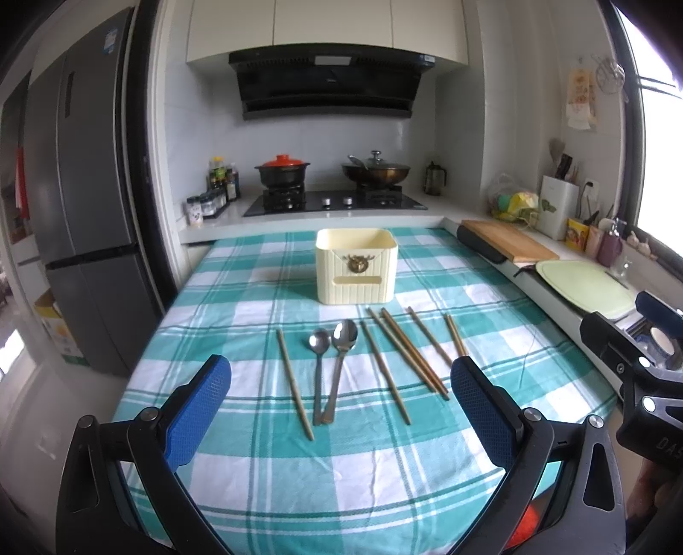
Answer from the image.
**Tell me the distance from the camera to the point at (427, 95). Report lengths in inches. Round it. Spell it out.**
Forty-seven inches

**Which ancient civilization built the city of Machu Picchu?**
Machu Picchu was built by the Inca civilization in the fifteenth century.

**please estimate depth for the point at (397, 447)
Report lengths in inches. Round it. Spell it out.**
Eleven inches

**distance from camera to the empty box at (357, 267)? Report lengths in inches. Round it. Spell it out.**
Twenty inches

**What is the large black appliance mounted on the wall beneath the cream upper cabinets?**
A range hood

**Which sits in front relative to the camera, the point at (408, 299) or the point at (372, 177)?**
The point at (408, 299)

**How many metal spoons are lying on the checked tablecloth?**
Two spoons

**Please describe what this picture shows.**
The picture shows a kitchen in which robotic gripper jaws face a table covered with a teal and white checked cloth, on which utensils and a cream container have been placed.

